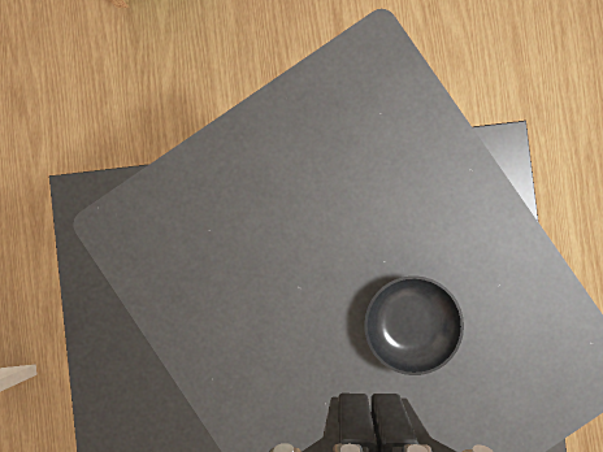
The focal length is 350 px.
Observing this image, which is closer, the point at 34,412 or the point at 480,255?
the point at 480,255

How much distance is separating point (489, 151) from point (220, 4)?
133.3 centimetres

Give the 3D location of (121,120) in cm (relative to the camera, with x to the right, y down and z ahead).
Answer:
(-66.1, -39.3, 139.2)

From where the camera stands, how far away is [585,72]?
1185mm

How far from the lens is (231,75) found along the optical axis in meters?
1.345

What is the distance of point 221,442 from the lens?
15.72 inches

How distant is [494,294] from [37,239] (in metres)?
1.587

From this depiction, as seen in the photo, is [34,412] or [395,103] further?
[34,412]

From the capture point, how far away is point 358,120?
1.274 feet

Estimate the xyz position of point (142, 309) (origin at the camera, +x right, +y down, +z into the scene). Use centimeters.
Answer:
(-17.5, 9.4, 41.3)

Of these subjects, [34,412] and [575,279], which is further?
[34,412]

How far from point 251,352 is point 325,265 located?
0.416 ft

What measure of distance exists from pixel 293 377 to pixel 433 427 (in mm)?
164

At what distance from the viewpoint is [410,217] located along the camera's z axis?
14.92 inches

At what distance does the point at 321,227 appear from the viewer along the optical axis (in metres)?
0.391

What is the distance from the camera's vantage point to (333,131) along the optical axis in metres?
0.391

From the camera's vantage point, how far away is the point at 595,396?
1.148 feet
